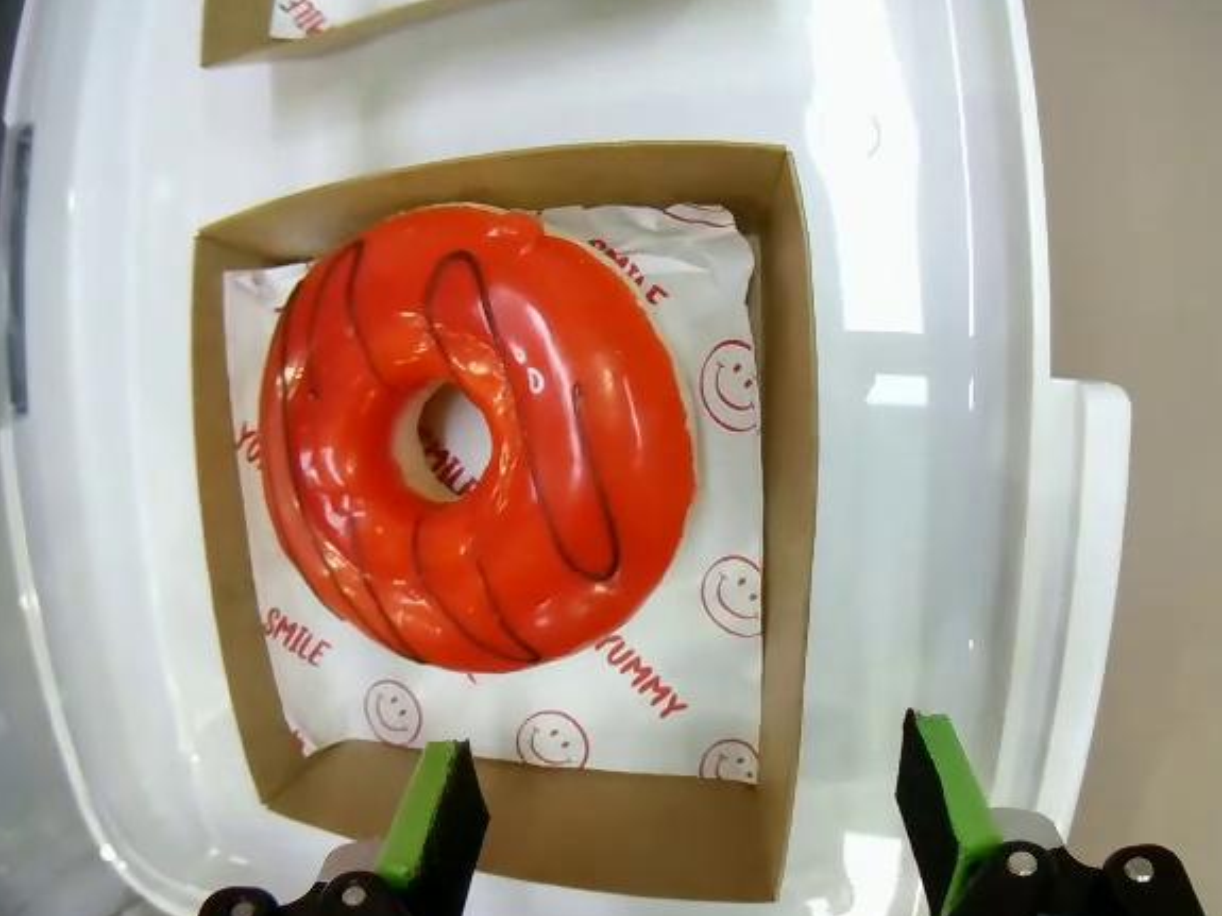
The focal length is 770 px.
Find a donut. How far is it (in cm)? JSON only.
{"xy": [494, 579], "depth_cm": 13.5}
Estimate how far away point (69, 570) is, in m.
0.21
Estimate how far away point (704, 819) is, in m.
0.16
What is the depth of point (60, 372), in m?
0.20
